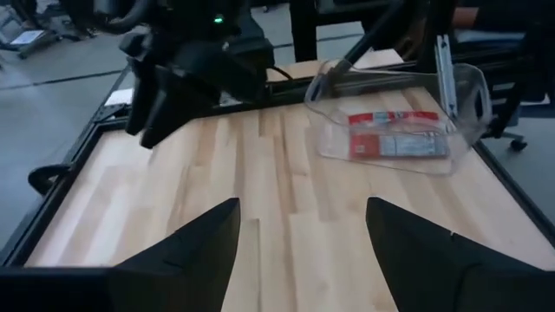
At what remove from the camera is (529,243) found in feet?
1.133

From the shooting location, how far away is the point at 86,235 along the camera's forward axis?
0.445 m

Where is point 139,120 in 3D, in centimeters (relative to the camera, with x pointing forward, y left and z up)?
(28.9, 14.6, 4.0)

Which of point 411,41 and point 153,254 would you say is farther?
point 411,41

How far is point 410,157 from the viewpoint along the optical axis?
462 mm

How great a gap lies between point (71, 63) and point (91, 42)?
1.893ft

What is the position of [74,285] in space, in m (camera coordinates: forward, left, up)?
(0.035, 0.026, -0.016)

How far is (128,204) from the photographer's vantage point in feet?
1.571

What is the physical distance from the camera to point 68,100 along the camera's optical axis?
2688mm

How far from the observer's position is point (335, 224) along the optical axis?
40.1cm

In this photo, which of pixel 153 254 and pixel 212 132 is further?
pixel 212 132

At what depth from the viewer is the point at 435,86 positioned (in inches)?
22.54

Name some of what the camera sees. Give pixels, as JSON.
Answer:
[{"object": "clear tray", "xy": [464, 96]}]

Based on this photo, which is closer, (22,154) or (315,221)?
(315,221)

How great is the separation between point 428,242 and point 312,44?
3.009 ft

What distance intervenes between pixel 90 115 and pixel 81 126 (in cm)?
14.7

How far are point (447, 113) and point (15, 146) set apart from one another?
9.875 ft

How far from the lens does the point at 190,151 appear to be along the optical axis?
554 mm
